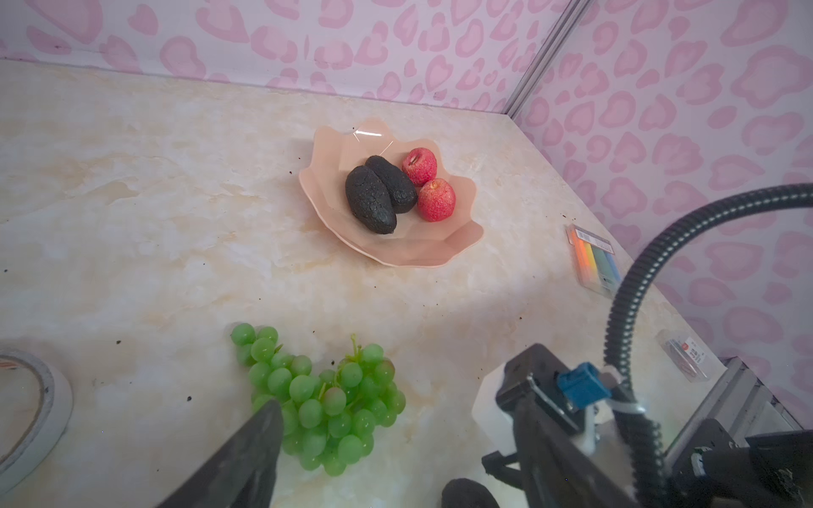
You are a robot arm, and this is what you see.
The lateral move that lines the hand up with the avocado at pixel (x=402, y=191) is 11 mm to the right.
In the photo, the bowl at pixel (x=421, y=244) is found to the right of the gripper.
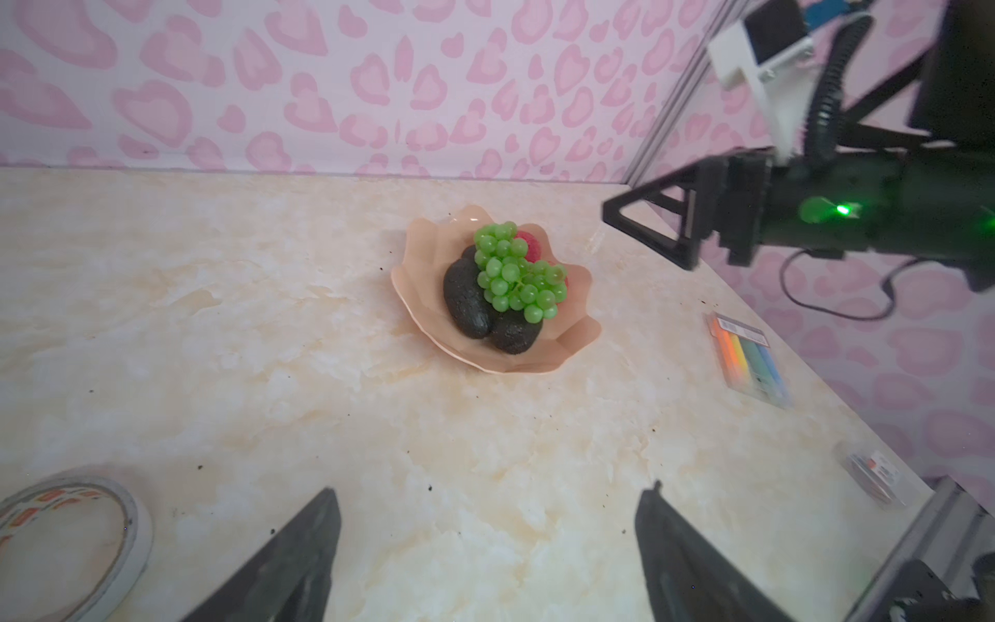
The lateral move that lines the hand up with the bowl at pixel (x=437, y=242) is 58 mm to the left.
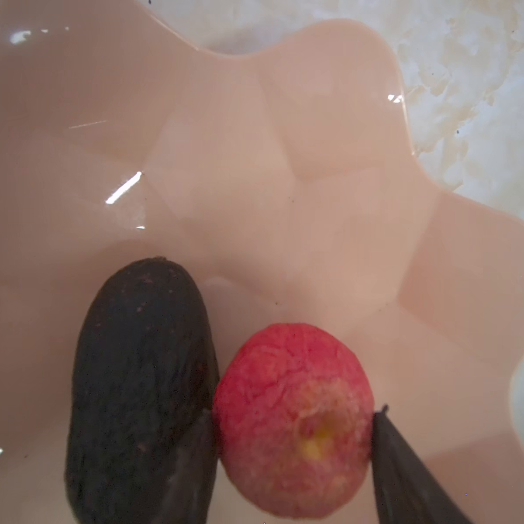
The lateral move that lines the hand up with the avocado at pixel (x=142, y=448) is 45 mm to the left.
